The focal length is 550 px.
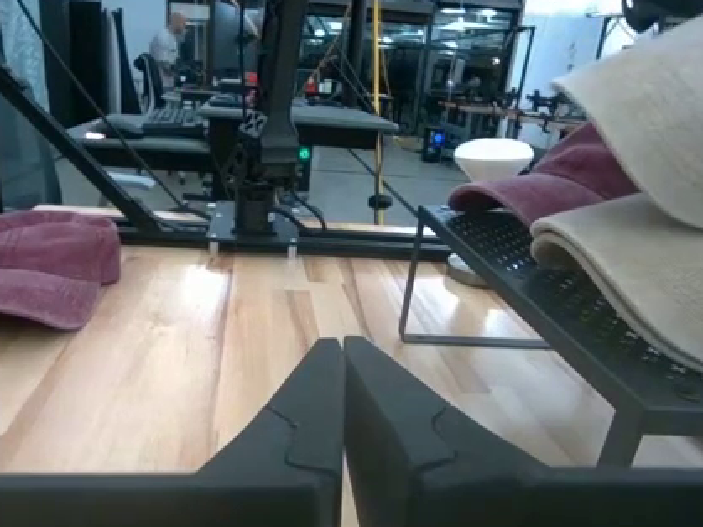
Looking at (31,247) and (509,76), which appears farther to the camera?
(509,76)

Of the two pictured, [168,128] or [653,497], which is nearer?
[653,497]

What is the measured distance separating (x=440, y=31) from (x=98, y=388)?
15.368 ft

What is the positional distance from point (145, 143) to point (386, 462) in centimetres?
125.7

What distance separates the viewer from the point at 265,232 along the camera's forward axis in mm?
757

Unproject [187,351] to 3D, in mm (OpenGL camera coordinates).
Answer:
(-148, -79, -474)

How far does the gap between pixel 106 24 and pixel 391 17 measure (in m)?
2.43

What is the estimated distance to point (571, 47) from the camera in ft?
15.08

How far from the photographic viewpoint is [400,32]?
440.7 cm

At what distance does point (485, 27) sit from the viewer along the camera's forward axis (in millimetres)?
4586

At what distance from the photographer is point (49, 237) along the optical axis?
1.713 ft

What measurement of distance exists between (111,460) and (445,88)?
15.490 ft

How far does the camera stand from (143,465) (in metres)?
0.34

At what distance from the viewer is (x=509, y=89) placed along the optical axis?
4.71 meters

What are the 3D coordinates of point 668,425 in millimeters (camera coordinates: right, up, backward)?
(123, -63, -224)

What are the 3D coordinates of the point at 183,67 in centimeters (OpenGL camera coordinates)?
(-105.9, 123.1, -332.9)

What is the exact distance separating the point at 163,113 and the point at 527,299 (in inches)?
54.48

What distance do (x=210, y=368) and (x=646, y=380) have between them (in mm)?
327

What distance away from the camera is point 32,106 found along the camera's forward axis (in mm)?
643

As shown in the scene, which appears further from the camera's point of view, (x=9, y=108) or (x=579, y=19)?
(x=579, y=19)

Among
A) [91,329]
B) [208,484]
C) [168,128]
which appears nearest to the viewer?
[208,484]

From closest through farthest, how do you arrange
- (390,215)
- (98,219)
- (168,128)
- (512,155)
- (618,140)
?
(618,140) < (98,219) < (512,155) < (168,128) < (390,215)

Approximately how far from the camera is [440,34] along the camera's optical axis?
4548 mm
